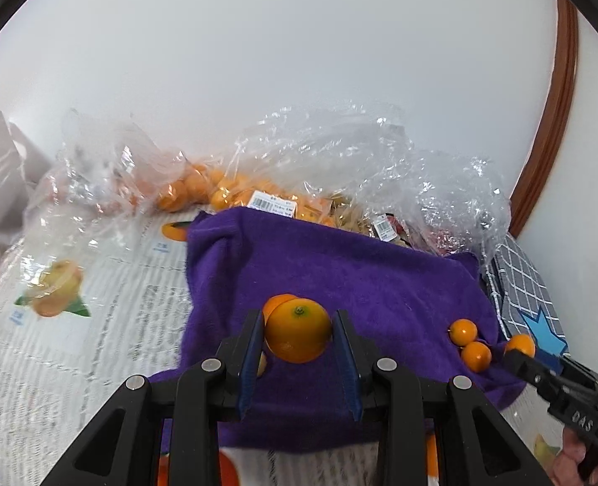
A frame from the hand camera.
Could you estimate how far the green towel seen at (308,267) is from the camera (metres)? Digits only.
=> no green towel in this image
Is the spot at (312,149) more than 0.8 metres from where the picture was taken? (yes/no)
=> no
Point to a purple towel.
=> (344,270)
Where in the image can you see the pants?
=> pants not visible
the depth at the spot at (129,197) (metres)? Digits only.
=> 0.216
